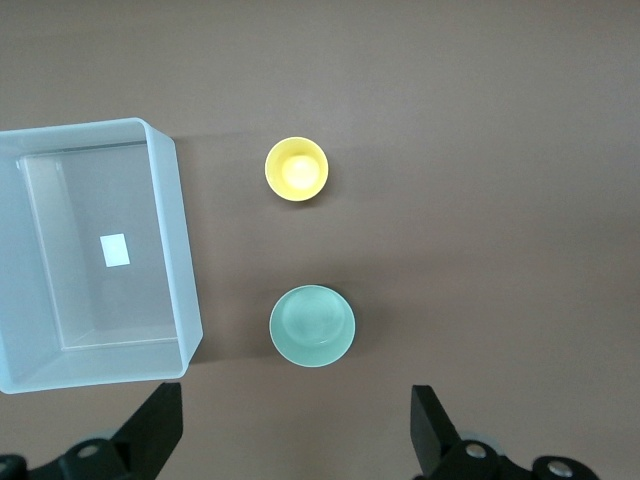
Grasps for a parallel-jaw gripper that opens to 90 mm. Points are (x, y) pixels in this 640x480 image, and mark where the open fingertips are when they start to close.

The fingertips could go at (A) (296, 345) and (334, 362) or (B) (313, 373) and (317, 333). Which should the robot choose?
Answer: B

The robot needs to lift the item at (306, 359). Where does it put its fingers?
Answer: [[336, 326], [360, 327]]

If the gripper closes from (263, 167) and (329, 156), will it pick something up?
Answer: Yes

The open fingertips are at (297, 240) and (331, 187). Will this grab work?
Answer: No

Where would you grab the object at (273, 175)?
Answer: [[296, 136], [301, 204]]

